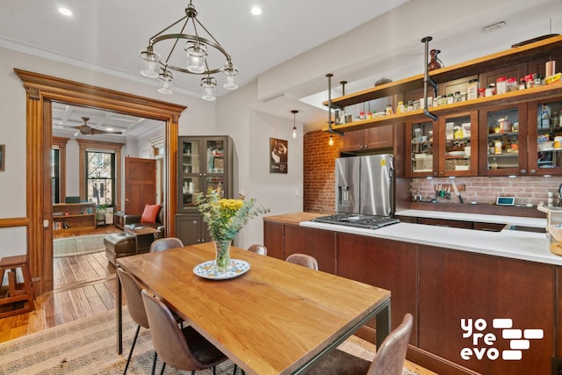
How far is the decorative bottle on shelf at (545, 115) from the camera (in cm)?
280.1
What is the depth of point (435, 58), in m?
2.096
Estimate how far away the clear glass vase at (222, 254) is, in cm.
154.9
